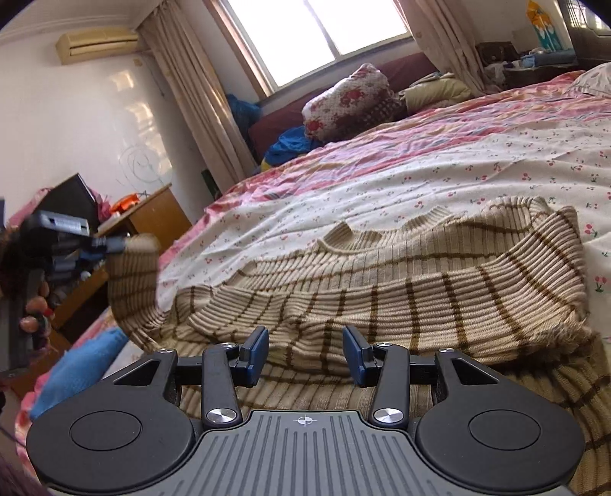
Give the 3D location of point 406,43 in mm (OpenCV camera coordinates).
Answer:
(763, -1684, 1594)

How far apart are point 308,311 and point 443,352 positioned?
0.507ft

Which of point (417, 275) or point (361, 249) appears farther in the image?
point (361, 249)

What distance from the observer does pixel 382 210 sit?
0.39 metres

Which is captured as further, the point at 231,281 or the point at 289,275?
the point at 231,281

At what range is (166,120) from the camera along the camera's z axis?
2143 mm

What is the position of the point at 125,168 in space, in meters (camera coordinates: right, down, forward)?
(-1.373, -0.730, 1.769)

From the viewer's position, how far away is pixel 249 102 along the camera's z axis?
2.23 metres

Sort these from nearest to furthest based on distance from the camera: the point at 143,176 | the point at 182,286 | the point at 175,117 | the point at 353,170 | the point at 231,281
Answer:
1. the point at 231,281
2. the point at 182,286
3. the point at 353,170
4. the point at 143,176
5. the point at 175,117

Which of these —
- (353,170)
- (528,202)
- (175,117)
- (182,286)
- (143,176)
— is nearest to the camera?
(528,202)

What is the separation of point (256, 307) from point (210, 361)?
0.672 ft

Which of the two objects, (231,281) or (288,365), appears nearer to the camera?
(288,365)

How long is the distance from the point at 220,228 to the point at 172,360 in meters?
0.58

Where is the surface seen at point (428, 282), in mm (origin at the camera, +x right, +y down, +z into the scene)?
(87, 13, 190)

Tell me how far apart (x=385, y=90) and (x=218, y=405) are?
178.5cm

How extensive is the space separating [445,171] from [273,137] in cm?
203.5

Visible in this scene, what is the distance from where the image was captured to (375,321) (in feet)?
0.62

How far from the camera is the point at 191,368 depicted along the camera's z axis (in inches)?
3.30

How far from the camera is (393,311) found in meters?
0.19

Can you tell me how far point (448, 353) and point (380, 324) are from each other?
10.4cm

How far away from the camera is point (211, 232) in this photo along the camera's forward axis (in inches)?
25.25

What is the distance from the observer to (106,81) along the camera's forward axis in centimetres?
157.6

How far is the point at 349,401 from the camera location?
0.15 m
